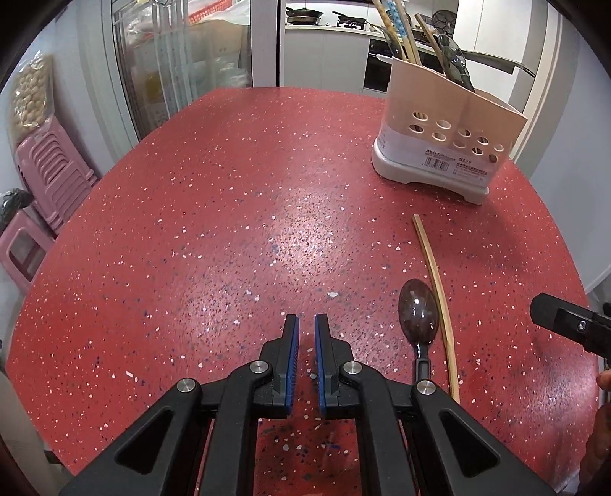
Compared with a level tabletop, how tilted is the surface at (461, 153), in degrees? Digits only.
88
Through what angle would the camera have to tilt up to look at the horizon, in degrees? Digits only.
52
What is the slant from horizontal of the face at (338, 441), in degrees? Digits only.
0
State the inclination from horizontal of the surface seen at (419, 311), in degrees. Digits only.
1
